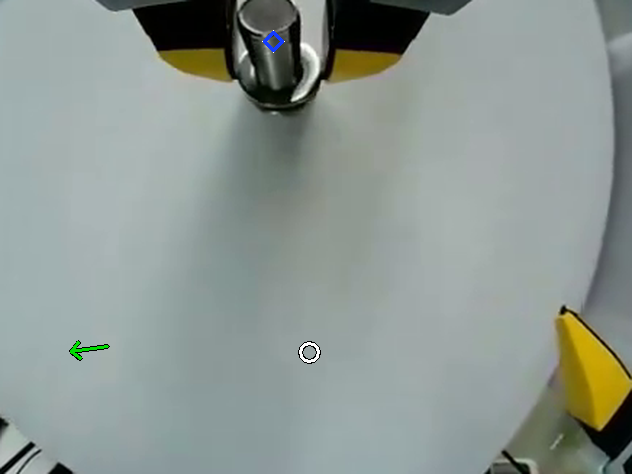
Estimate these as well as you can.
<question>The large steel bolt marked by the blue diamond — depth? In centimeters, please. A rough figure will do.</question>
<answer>8</answer>
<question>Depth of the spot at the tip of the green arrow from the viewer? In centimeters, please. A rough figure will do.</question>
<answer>15</answer>
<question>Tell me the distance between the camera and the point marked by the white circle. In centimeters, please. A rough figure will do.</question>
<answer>16</answer>
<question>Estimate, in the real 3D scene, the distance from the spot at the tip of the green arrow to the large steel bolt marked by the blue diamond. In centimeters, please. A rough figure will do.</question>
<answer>22</answer>
